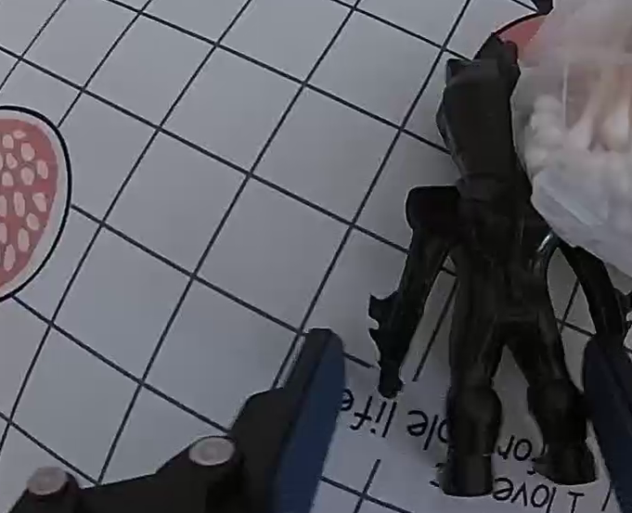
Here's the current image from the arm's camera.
How far into the scene is the spot at column 204, row 81, counting from the camera?
Answer:
15.0 cm.
How far into the scene is the spot at column 460, row 265, counting from the camera?
Answer:
12.2 cm.
How far into the scene is the spot at column 233, row 442, counting from the camera?
Answer:
8.4 cm.
